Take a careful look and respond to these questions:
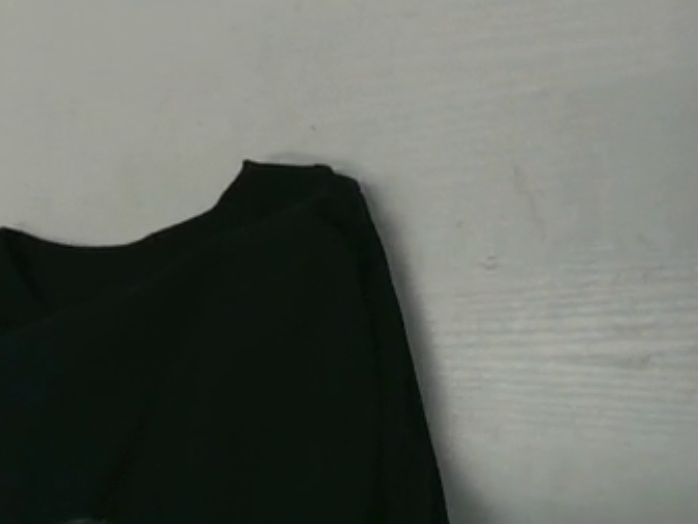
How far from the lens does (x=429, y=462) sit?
25.0cm

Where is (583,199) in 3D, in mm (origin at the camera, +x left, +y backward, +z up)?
(-71, -246, 19)

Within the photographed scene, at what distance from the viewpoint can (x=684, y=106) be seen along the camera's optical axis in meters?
0.235

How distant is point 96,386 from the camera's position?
0.313 metres

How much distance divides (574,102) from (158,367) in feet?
0.560

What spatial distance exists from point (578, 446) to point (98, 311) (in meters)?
0.181

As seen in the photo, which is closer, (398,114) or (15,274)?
(398,114)

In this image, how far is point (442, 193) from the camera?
265mm

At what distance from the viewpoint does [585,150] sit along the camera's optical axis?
247mm

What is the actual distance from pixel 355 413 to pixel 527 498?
56 millimetres

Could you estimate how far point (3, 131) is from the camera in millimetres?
361

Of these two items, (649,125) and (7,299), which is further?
(7,299)

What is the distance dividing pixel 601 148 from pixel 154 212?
167 mm

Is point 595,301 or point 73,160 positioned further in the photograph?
point 73,160

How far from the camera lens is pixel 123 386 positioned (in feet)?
1.006

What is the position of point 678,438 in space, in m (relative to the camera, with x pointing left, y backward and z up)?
(-0.091, -0.231, -0.048)

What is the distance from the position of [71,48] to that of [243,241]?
13.2cm

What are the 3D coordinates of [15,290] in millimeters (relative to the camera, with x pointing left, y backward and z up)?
(137, -336, -11)

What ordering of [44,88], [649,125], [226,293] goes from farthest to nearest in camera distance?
1. [44,88]
2. [226,293]
3. [649,125]

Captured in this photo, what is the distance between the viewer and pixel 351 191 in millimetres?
274

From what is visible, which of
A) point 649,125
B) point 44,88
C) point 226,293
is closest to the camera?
point 649,125

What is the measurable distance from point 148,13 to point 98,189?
0.075 meters

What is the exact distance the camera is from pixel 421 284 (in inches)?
10.46
